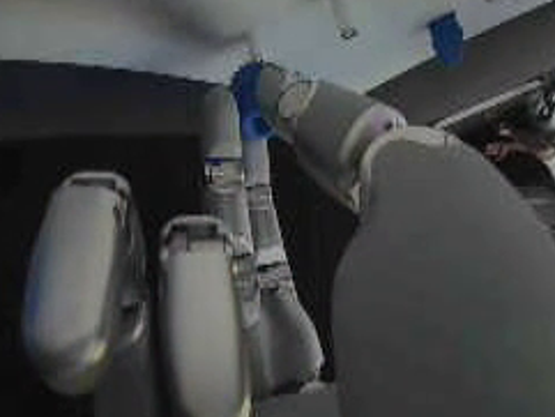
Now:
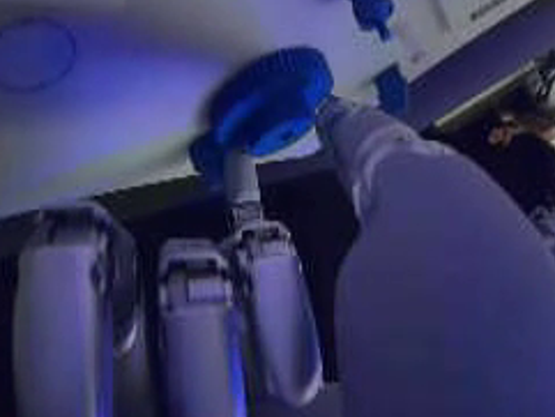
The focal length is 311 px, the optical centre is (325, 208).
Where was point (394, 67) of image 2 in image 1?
[453, 16]
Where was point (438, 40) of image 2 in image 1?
out of view
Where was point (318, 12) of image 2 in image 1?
out of view
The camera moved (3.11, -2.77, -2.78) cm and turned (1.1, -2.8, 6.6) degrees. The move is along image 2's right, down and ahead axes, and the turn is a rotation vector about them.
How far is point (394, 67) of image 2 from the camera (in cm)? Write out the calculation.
In image 1: (453, 16)
Lens distortion: too large to triangulate
Estimated depth ≈ 19.8 cm
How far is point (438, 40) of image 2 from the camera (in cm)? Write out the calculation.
In image 1: out of view, so can't triangulate
Estimated depth ≈ 19.1 cm
